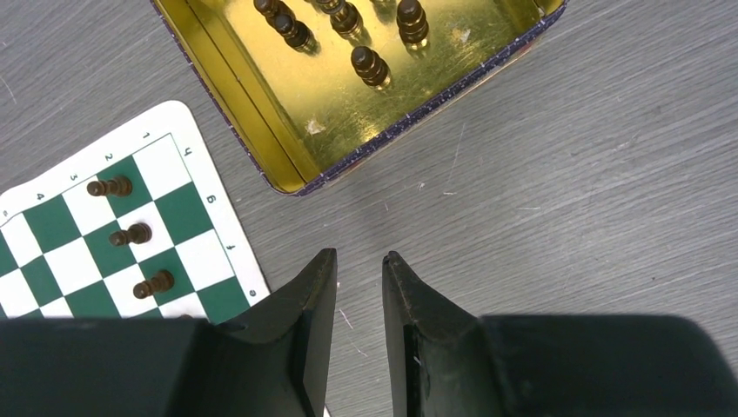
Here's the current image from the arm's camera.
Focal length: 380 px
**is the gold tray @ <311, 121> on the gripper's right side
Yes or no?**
No.

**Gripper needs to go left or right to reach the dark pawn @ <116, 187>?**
Left!

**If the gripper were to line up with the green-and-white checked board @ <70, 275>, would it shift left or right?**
The green-and-white checked board @ <70, 275>? left.

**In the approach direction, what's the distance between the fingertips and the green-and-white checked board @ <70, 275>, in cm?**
About 7.2 centimeters, forward only.

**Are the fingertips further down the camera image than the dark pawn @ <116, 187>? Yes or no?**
Yes.

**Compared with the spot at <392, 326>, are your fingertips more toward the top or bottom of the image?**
The fingertips are nearer the top of the image than the spot at <392, 326>.

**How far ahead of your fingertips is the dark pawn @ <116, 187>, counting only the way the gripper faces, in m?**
Estimated 0.104 meters.

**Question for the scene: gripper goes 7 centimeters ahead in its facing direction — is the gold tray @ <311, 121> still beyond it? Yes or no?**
Yes.

